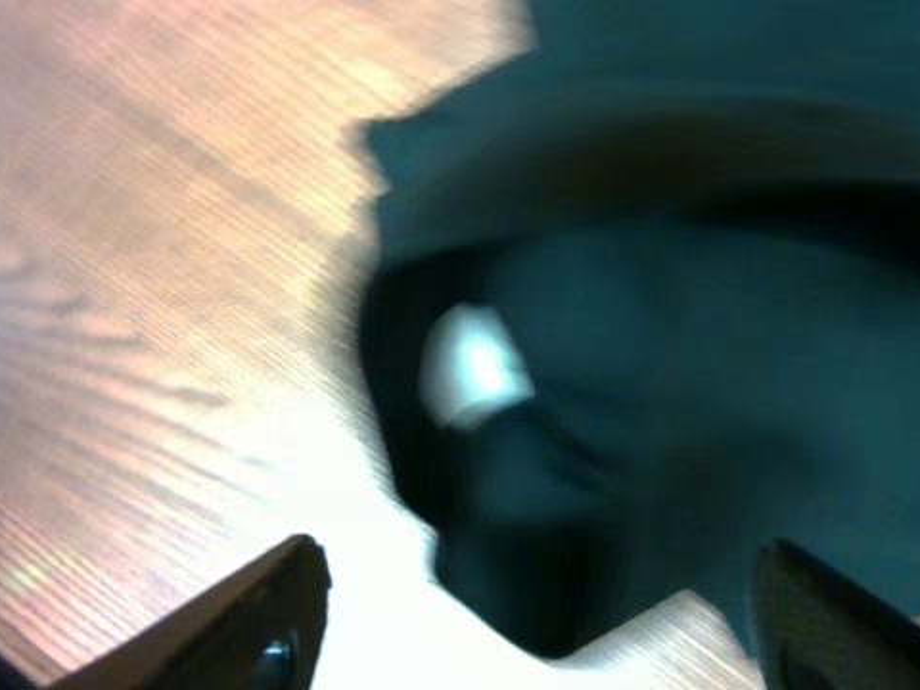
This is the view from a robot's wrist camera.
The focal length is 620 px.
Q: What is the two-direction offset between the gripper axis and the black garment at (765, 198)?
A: Right 75 millimeters, up 29 millimeters.
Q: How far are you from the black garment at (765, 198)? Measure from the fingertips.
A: Approximately 158 millimeters.
